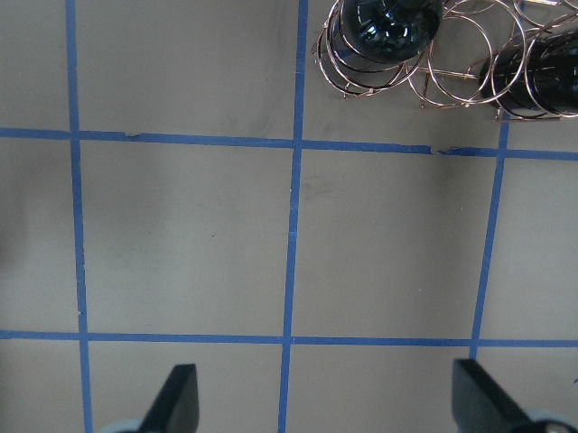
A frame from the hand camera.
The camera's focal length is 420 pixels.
**Question:** If I want the fingers aimed exactly at the bottle located at 553,62, how do I shift them without going forward? Answer in a sentence.
**Answer:** Pointing the fingers straight at the bottle located at 553,62 calls for a shift of 19.8 cm to the right and 16.6 cm up.

**Question:** Is the gripper going to be short of the bottle located at 553,62 even after moving 30 cm in the direction it points?
**Answer:** no

